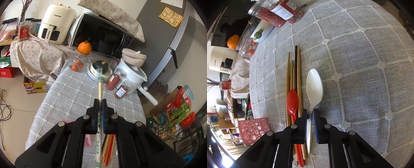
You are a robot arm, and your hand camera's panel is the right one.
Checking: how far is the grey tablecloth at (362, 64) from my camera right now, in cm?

9.1 cm

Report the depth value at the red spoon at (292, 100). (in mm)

138 mm

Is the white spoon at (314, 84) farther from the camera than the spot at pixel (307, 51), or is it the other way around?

The spot at pixel (307, 51)

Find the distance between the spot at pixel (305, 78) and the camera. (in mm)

141 mm

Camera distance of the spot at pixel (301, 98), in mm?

141 mm

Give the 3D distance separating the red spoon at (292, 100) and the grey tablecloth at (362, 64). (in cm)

12.7 cm

